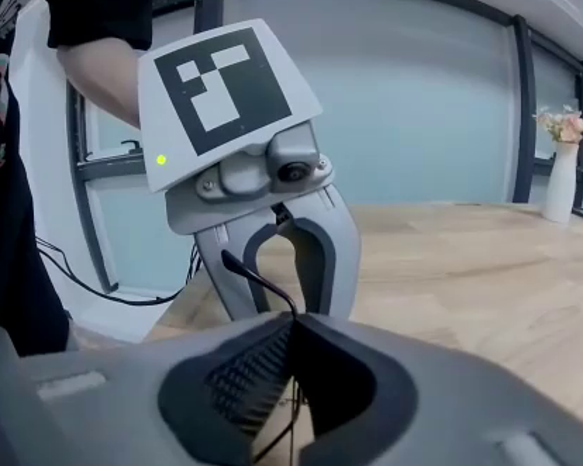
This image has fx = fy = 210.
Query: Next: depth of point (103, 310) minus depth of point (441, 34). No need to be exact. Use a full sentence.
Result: The distance from the camera to point (103, 310) exceeds that to point (441, 34) by 54 cm.
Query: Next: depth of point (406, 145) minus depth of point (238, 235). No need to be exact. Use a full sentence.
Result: The distance from the camera to point (406, 145) exceeds that to point (238, 235) by 81 cm.
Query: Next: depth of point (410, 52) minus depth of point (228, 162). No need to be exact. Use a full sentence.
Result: The distance from the camera to point (410, 52) exceeds that to point (228, 162) by 65 cm.
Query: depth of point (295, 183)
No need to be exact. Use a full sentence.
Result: The camera is separated from point (295, 183) by 11 cm.
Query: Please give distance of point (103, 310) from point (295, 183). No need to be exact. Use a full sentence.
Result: distance from point (103, 310) to point (295, 183) is roughly 188 cm
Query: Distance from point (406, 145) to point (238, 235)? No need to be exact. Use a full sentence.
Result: A string stretched from point (238, 235) to point (406, 145) would measure 110 cm.
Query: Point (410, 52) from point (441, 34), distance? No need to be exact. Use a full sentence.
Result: Taking depth into account, point (410, 52) and point (441, 34) are 26 cm apart.
